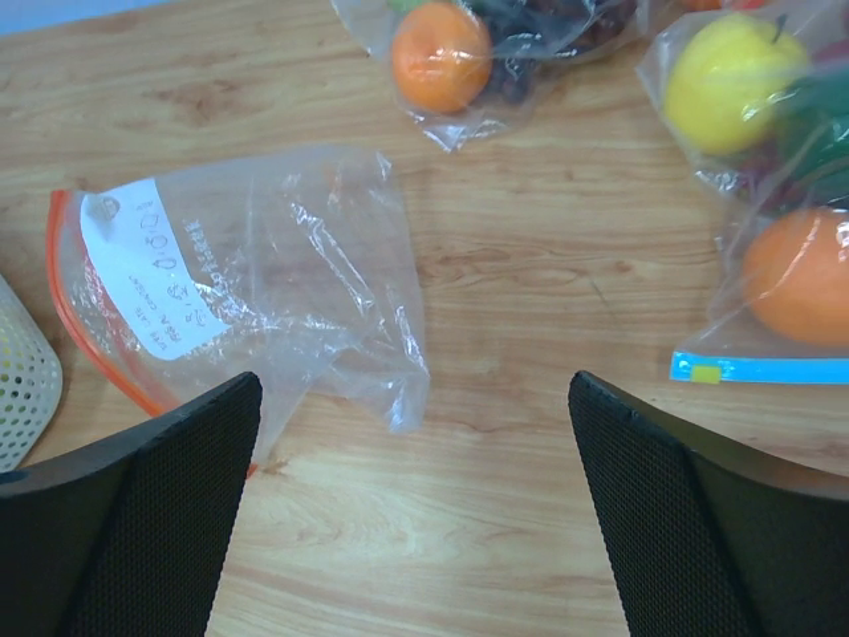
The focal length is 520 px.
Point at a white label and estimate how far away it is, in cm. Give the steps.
Location: (128, 235)
Endpoints: (106, 289), (180, 252)
Span in the image = sqrt((180 - 106)^2 + (289 - 252)^2) = 83 px
Actual span: about 4.8 cm
Distance = focal length * actual span / span in the image = 520 * 4.8 / 83 = 30.1 cm
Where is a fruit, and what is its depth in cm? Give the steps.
Location: (740, 60)
Endpoints: (681, 53), (773, 106)
Span in the image = sqrt((773 - 681)^2 + (106 - 53)^2) = 106 px
Actual span: about 6.1 cm
Distance = focal length * actual span / span in the image = 520 * 6.1 / 106 = 29.9 cm
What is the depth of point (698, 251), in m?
0.342
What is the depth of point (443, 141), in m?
0.421
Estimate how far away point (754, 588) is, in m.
0.068
